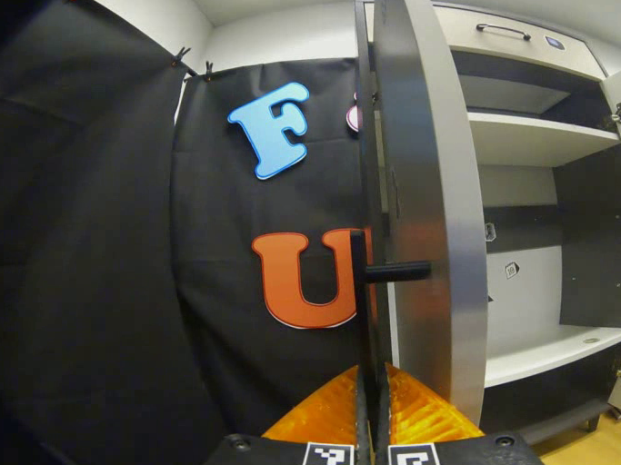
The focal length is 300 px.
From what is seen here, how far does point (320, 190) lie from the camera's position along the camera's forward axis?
71.9 centimetres

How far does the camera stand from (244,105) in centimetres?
76.8

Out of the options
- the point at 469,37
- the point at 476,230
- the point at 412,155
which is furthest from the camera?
the point at 469,37

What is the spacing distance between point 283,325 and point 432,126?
2.259 ft

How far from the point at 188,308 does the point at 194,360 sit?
19.4cm

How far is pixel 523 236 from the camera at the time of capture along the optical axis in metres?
0.466

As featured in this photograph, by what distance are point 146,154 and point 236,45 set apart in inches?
28.31

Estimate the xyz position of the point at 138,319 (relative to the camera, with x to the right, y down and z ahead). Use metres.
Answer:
(-0.459, 0.238, 0.628)

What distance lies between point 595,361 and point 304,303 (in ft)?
2.186

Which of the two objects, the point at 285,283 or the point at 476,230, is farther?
the point at 285,283

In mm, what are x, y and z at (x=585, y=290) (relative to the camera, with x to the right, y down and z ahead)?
(516, 126, 359)

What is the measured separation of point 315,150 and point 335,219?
21.4cm

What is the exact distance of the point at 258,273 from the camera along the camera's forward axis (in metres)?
0.726

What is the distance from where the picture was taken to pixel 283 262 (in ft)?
2.339

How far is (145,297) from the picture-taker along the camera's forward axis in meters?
0.666

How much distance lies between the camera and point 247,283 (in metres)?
0.727

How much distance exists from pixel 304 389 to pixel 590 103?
1017 millimetres

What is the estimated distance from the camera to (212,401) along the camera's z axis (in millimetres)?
725

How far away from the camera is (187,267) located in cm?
74.1

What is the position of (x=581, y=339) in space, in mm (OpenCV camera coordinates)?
(441, 209, 296)

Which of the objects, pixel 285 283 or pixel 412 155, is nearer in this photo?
pixel 412 155

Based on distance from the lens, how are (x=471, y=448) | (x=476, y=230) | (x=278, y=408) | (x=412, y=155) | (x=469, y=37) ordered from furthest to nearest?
(x=278, y=408), (x=469, y=37), (x=412, y=155), (x=476, y=230), (x=471, y=448)

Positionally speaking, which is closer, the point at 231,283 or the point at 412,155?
the point at 412,155
